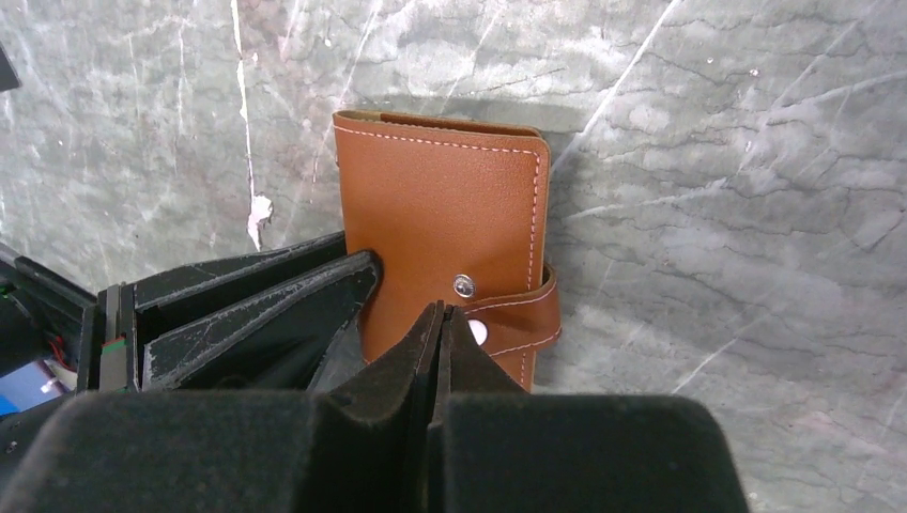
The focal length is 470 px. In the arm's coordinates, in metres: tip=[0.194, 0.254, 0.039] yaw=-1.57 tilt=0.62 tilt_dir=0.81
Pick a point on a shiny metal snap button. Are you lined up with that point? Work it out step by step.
Shiny metal snap button: pixel (464, 288)
Where the gripper would land if lowered vertically: (460, 295)
Error right in the picture ~ 0.001 m
Error up in the picture ~ 0.004 m
Picture right, in the arm's axes = (cos(yaw), sin(yaw)) = (cos(-1.57), sin(-1.57)) = (0.001, -1.000)
Picture up, in the arm's axes = (-sin(yaw), cos(yaw)) = (1.000, 0.001)
Move = error right * picture right + error up * picture up = 0.001 * (0.001, -1.000) + 0.004 * (1.000, 0.001) = (0.004, -0.001) m
Goal = tip + move = (0.194, 0.254) + (0.004, -0.001) = (0.198, 0.253) m
Distance to move = sqrt(0.004**2 + (-0.001)**2) = 0.004 m
Lined up (within 0.02 m)? 0.004 < 0.02, so yes
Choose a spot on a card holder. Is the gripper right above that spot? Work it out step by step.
Card holder: pixel (442, 176)
Where the gripper would land if lowered vertically: (460, 295)
Error right in the picture ~ -0.006 m
Error up in the picture ~ 0.041 m
Picture right, in the arm's axes = (cos(yaw), sin(yaw)) = (cos(-1.57), sin(-1.57)) = (0.001, -1.000)
Picture up, in the arm's axes = (-sin(yaw), cos(yaw)) = (1.000, 0.001)
Move = error right * picture right + error up * picture up = -0.006 * (0.001, -1.000) + 0.041 * (1.000, 0.001) = (0.041, 0.006) m
Goal = tip + move = (0.194, 0.254) + (0.041, 0.006) = (0.235, 0.260) m
Distance to move = sqrt(0.041**2 + 0.006**2) = 0.041 m
Lined up (within 0.02 m)? 0.041 >= 0.02, so no
